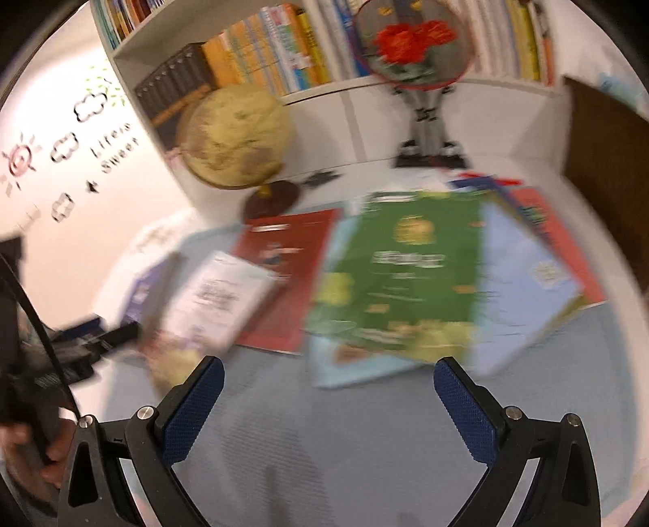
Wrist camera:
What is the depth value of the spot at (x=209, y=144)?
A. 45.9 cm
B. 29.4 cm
B
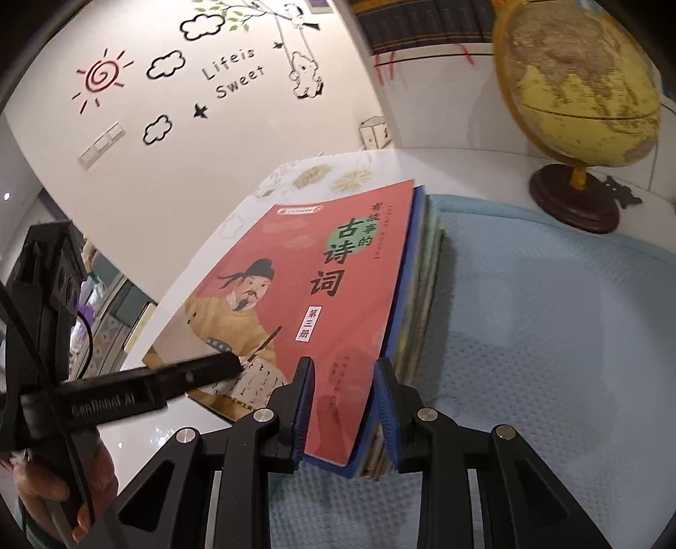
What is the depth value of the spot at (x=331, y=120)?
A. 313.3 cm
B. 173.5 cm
B
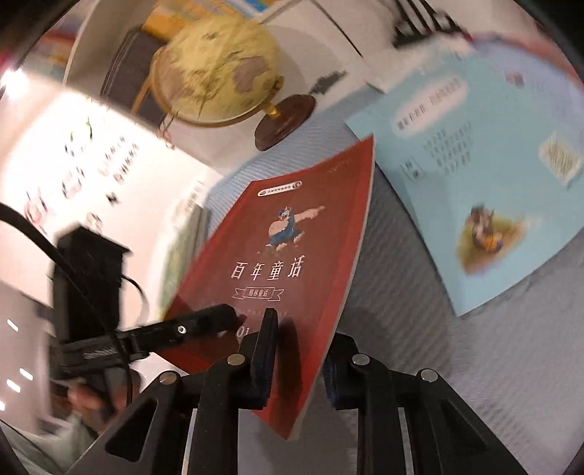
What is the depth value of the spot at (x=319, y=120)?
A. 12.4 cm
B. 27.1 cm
B
